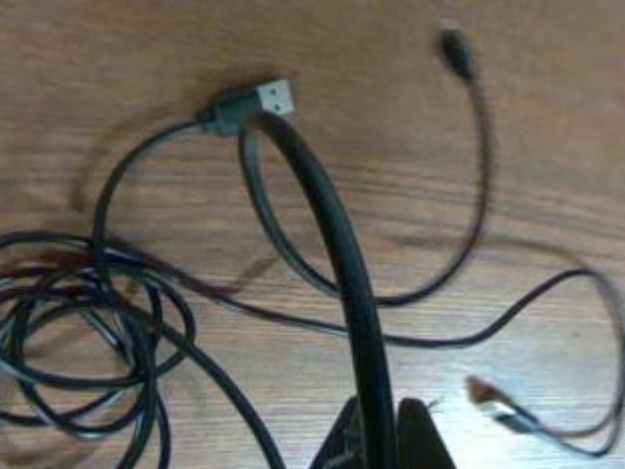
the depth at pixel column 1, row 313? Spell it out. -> Twenty-two centimetres
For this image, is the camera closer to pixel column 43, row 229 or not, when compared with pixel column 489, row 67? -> Yes
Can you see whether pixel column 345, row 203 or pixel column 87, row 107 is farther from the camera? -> Pixel column 345, row 203
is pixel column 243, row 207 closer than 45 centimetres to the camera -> Yes
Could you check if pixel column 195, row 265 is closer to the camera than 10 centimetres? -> No
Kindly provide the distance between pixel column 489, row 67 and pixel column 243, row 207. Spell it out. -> Twelve centimetres
